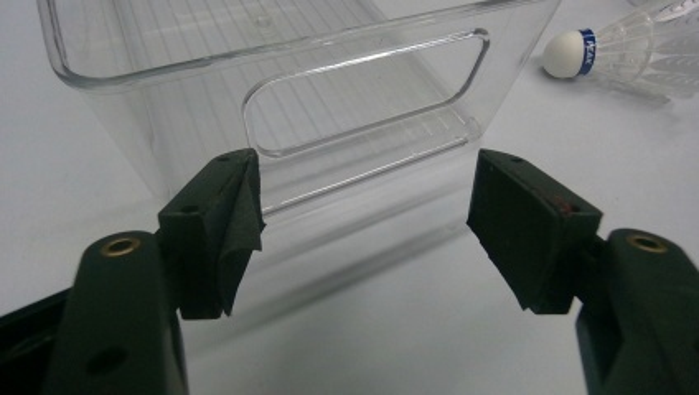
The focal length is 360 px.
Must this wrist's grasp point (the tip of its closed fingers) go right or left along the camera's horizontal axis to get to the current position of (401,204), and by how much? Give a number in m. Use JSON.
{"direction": "right", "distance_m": 0.019}

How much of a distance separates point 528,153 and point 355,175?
0.305 feet

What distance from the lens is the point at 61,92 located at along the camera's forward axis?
0.581 feet

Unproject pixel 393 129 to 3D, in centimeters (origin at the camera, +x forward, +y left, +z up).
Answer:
(18.5, -2.2, 3.6)

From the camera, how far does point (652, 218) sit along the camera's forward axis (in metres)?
0.171

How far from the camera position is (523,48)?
0.138 metres

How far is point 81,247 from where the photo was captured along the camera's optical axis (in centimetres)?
13.8

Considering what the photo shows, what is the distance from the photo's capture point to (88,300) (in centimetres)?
6.0

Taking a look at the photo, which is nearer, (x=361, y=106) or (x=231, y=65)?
(x=231, y=65)

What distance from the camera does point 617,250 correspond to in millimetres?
69

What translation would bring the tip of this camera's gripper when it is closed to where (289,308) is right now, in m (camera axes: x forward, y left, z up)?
(0.026, 0.027, -0.046)

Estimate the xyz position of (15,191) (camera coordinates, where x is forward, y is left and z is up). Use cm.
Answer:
(14.7, 13.8, 0.3)

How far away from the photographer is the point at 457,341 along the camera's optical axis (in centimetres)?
13.3

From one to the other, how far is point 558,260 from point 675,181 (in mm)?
166

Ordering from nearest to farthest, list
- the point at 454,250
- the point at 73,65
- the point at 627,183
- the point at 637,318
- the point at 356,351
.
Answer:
the point at 637,318 < the point at 73,65 < the point at 356,351 < the point at 454,250 < the point at 627,183

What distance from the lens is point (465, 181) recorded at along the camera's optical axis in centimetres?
17.3

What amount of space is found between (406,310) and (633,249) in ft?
0.272

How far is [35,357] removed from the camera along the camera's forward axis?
0.204ft

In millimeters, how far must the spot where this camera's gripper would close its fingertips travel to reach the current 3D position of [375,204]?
54

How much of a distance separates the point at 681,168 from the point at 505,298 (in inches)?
5.35

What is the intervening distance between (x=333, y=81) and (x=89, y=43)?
137 mm

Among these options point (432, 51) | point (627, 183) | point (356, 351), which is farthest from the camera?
point (432, 51)

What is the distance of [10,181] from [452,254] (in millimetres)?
188

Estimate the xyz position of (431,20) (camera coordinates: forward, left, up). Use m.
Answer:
(0.102, -0.023, 0.051)

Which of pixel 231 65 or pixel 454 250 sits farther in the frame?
pixel 454 250

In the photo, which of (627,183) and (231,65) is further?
(627,183)

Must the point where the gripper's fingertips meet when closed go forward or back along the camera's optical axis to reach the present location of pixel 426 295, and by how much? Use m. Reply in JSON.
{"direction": "forward", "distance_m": 0.034}
